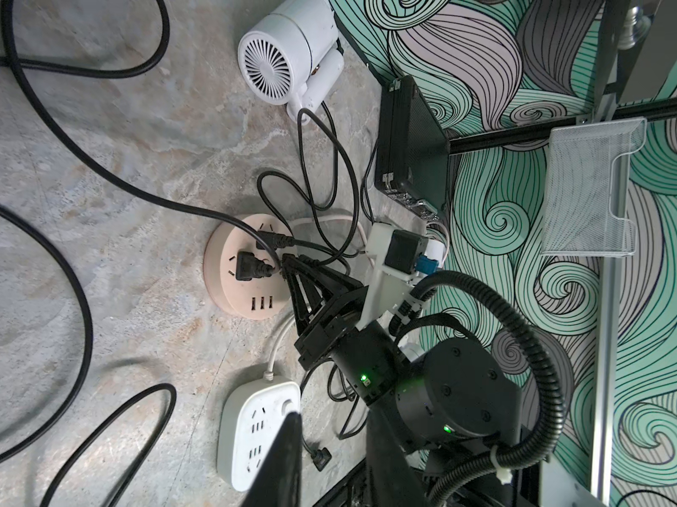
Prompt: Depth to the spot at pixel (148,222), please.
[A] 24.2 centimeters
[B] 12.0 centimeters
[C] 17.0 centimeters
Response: A

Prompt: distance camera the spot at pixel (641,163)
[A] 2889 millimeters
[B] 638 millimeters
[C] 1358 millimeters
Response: B

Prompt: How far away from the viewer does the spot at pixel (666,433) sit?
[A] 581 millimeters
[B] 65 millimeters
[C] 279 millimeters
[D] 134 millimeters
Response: A

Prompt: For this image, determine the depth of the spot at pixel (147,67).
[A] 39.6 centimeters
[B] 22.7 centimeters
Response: B

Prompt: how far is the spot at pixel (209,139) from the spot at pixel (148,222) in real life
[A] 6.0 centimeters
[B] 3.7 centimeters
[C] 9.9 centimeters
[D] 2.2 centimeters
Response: C

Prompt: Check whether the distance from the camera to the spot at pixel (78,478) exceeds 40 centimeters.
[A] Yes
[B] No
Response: B

